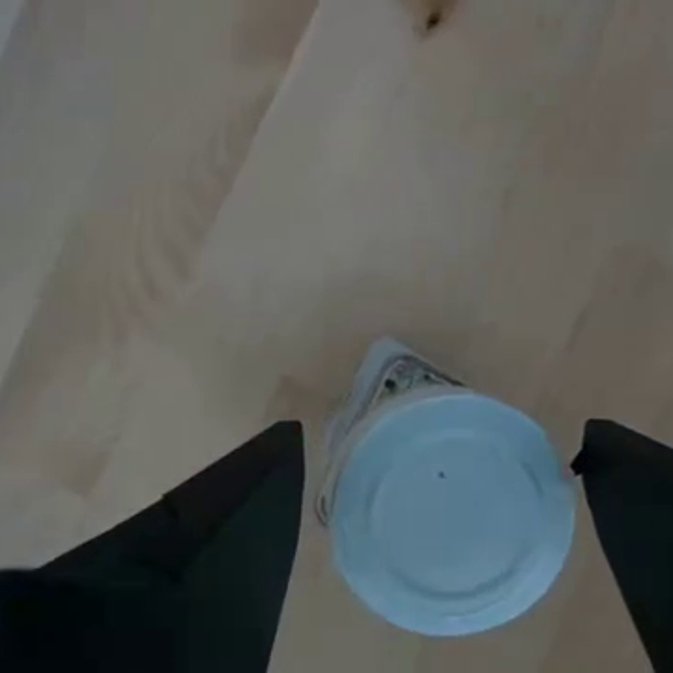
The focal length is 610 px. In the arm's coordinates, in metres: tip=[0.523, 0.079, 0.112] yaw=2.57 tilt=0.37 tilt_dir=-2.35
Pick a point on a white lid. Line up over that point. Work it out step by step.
White lid: at (438, 509)
Where the gripper would land: (446, 441)
Error right in the picture ≈ -0.003 m
Error up in the picture ≈ -0.009 m
Picture right, in the arm's axes = (cos(yaw), sin(yaw)) = (cos(2.57), sin(2.57)) = (-0.841, 0.541)
Picture up, in the arm's axes = (-sin(yaw), cos(yaw)) = (-0.541, -0.841)
Move = error right × picture right + error up × picture up = -0.003 × (-0.841, 0.541) + (-0.009) × (-0.541, -0.841) = (0.007, 0.006) m
New position = tip + move = (0.523, 0.079) + (0.007, 0.006) = (0.530, 0.085) m
Distance to move = √(0.007² + 0.006²) = 0.009 m
Lined up to begin with (within 0.02 m)? 0.009 < 0.02, so yes
